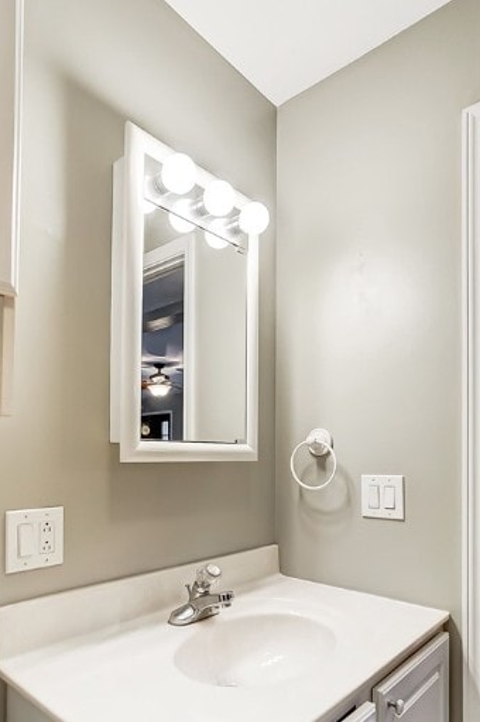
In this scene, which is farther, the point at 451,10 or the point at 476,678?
the point at 451,10

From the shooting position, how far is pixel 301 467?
1.58 metres

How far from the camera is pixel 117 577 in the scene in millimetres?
1085

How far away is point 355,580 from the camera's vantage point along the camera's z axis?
1387mm

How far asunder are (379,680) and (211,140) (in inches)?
59.5

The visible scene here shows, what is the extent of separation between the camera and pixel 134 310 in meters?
1.15

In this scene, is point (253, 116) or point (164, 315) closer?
point (164, 315)

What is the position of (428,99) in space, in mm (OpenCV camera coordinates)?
(531, -726, 1508)

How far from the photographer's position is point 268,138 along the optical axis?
1.82 m

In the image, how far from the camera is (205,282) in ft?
4.63

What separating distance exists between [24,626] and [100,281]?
783mm

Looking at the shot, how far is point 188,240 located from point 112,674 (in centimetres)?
107

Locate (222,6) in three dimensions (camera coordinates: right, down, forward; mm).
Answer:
(-54, -974, 1496)

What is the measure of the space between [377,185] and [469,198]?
0.94 ft

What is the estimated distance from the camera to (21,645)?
0.88 meters

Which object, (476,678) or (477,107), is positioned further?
(477,107)

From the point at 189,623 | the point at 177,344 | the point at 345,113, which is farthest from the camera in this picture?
the point at 345,113

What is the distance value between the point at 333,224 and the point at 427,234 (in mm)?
311

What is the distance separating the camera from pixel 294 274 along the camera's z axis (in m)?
1.71

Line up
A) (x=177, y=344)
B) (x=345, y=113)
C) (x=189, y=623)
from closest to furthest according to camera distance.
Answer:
(x=189, y=623) → (x=177, y=344) → (x=345, y=113)

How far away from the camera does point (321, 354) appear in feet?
5.23

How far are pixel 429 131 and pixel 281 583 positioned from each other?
1.41 meters

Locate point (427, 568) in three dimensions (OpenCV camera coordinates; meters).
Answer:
(0.51, 0.58, 1.27)
